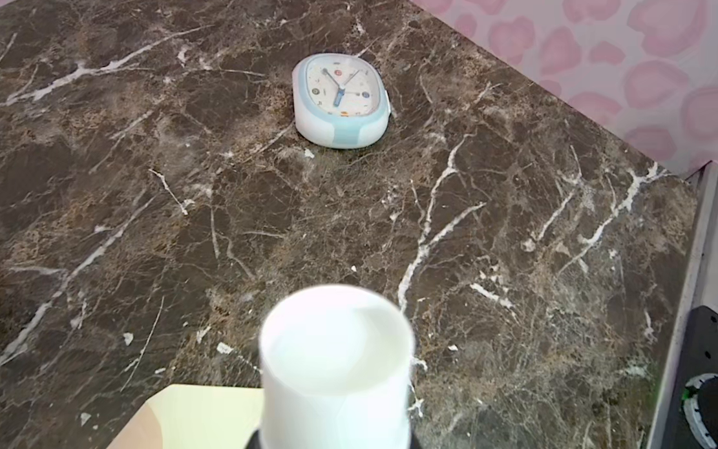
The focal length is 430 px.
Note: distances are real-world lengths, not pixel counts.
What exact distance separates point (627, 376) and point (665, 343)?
6.0 centimetres

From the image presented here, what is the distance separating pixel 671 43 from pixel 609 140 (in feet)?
0.387

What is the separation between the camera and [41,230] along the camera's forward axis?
0.324m

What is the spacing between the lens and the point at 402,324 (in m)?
0.069

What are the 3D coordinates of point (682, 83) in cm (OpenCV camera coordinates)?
(37.9, -15.7, 53.3)

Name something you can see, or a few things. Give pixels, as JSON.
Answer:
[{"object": "white cylindrical glue stick", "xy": [335, 408]}]

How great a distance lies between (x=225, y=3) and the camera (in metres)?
0.494

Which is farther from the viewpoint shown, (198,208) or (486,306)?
(486,306)

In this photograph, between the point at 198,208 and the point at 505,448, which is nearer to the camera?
the point at 505,448

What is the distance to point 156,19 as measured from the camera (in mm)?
457

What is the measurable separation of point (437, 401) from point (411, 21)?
0.432 metres

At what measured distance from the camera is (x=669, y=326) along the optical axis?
1.404 ft

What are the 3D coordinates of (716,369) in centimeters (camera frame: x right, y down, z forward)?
(30.7, 11.6, 40.4)

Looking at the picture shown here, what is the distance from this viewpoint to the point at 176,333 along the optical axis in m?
0.316

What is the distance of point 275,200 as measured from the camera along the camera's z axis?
0.388m

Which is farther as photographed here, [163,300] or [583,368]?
[583,368]

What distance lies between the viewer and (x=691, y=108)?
0.543 meters

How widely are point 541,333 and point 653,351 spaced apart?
107 mm
